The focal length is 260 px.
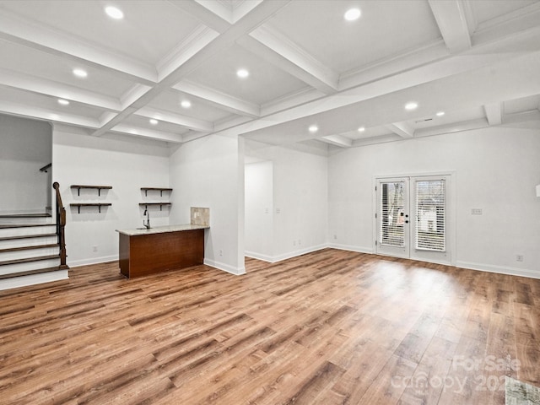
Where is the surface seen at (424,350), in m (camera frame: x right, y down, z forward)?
(1.53, 1.47, 2.55)

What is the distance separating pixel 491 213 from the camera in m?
5.29

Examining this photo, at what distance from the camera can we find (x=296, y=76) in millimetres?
3059

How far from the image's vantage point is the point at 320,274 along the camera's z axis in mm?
5102

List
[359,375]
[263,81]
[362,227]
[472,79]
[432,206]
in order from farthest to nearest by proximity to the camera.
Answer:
[362,227] > [432,206] > [263,81] > [472,79] > [359,375]

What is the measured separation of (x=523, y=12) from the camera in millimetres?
2178

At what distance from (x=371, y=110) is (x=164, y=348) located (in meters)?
3.84

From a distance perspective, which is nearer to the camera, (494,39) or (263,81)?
(494,39)

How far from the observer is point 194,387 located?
2.05 m

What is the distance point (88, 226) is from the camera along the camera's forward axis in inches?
229

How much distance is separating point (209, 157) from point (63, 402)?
465cm

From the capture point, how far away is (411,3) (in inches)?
84.9

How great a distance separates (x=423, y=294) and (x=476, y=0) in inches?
146

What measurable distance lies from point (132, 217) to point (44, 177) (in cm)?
233

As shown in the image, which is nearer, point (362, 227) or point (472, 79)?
point (472, 79)

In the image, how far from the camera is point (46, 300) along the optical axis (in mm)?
3748

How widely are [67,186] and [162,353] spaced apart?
16.0 ft

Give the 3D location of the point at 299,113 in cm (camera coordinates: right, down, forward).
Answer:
(45, -137, 397)

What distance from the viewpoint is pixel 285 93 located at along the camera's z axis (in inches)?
156

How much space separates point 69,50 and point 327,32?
2621mm

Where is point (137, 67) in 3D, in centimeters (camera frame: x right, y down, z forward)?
(-160, -164, 311)

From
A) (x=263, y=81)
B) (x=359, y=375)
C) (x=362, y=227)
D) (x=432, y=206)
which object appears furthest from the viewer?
(x=362, y=227)

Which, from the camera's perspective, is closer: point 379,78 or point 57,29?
point 57,29
